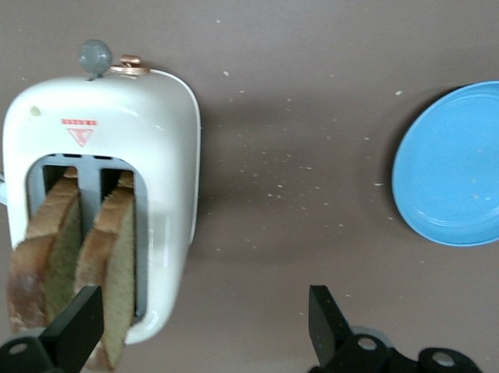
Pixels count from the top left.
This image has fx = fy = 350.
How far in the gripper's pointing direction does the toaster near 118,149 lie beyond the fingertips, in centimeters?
It's 8.5 centimeters.
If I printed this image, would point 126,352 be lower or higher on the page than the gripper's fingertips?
Point 126,352 is lower in the image.
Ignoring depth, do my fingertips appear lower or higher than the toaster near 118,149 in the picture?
The fingertips are lower in the picture.
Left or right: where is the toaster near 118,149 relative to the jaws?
Confirmed: left.
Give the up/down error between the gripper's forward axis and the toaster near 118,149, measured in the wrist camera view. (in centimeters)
6.3 centimeters up.
